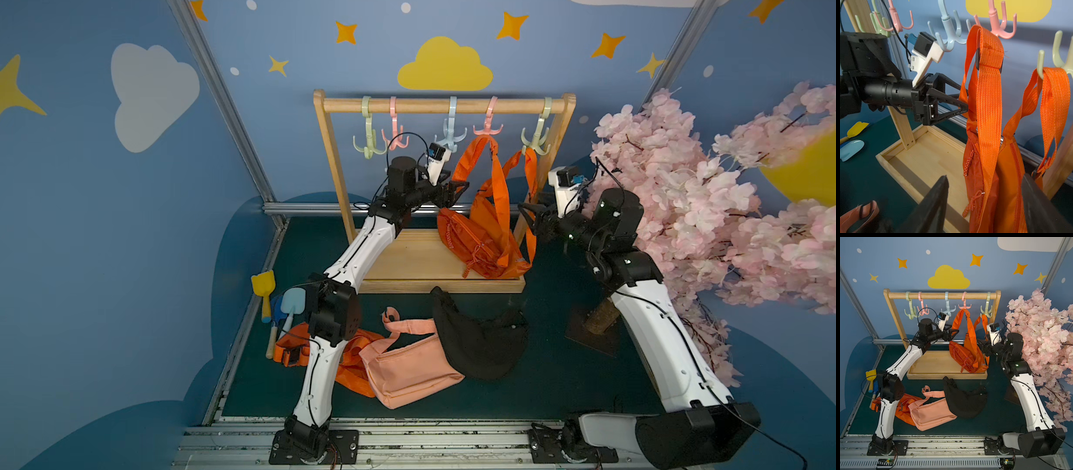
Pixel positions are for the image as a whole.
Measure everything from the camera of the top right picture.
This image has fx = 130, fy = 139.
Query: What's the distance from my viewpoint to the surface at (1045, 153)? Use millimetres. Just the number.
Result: 156
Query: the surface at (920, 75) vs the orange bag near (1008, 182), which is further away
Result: orange bag near (1008, 182)
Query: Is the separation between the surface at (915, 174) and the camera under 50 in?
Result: yes
